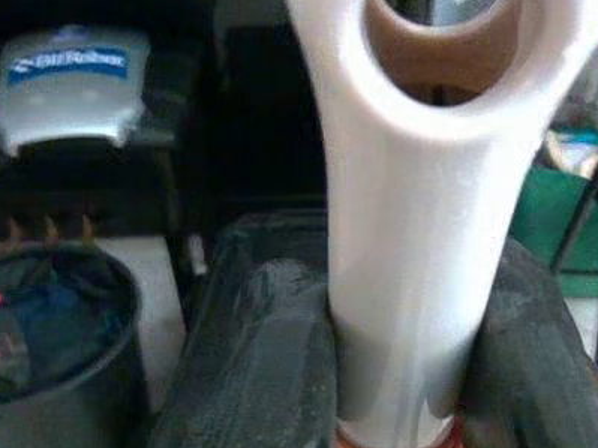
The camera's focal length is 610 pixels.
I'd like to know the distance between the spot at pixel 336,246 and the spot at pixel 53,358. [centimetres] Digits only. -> 74.2
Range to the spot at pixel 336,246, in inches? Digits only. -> 2.9
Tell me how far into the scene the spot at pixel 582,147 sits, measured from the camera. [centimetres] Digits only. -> 114.4
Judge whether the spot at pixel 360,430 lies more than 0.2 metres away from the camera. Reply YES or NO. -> NO
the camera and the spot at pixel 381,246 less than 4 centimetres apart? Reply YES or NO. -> NO
